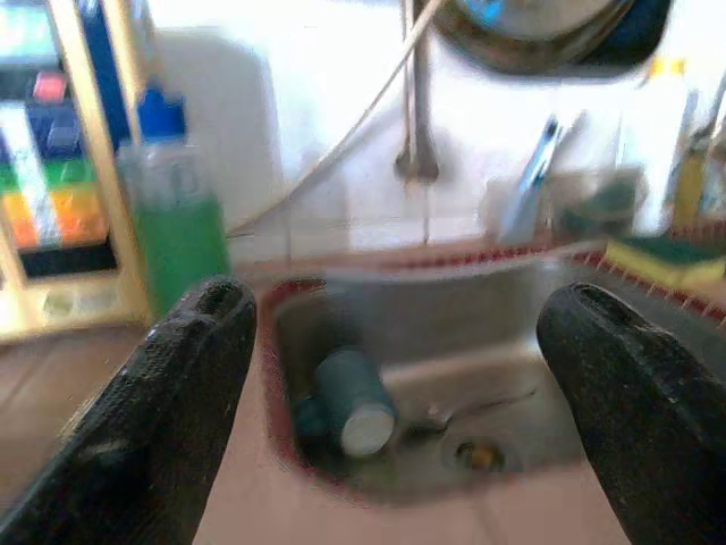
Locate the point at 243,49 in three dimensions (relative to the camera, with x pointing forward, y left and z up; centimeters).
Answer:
(50.0, 13.6, 24.3)

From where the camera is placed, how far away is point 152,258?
11.82 inches

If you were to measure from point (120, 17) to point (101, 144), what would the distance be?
87 millimetres

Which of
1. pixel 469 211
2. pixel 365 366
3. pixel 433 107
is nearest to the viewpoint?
pixel 365 366

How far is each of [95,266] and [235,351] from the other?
33.1cm

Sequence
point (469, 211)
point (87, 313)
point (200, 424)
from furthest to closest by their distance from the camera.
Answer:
point (469, 211) → point (87, 313) → point (200, 424)

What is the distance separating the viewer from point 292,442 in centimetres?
28.0

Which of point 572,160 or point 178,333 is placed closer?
point 178,333

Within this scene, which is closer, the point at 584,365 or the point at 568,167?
the point at 584,365

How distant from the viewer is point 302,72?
1.714ft

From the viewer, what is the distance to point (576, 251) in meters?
0.57

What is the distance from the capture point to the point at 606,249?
545 mm

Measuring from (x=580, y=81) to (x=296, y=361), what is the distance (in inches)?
20.85

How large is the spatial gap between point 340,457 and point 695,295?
1.299 ft

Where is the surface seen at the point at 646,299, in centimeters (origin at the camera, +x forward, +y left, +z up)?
(48.5, -29.8, -3.1)

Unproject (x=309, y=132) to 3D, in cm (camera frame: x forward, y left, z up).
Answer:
(54.3, 6.9, 16.4)

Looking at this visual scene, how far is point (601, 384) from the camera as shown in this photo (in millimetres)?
81

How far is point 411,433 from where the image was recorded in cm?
51.6

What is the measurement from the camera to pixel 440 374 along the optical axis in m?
0.59

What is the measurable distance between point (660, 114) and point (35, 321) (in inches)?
28.05

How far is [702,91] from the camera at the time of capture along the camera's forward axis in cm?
68.2

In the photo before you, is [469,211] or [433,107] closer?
[433,107]

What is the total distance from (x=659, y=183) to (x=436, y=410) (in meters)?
0.42
